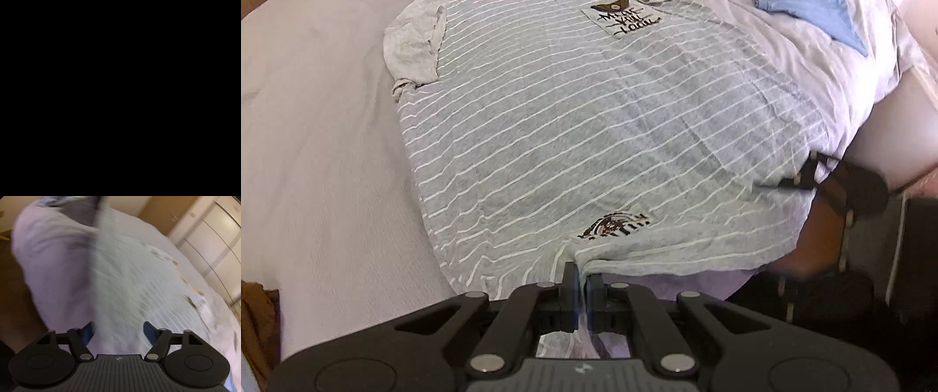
Along the camera's viewing axis, the surface at 94,372 is 4 centimetres out.
Along the camera's viewing axis, the surface at 171,227 is 165 centimetres out.
Along the camera's viewing axis, the surface at 156,371 is 4 centimetres out.
Along the camera's viewing axis, the surface at 115,389 is 4 centimetres out.
Along the camera's viewing axis, the surface at 81,366 is 5 centimetres out.
Along the camera's viewing axis, the surface at 191,238 is 150 centimetres out.
The surface at 122,384 sits 4 centimetres from the camera.
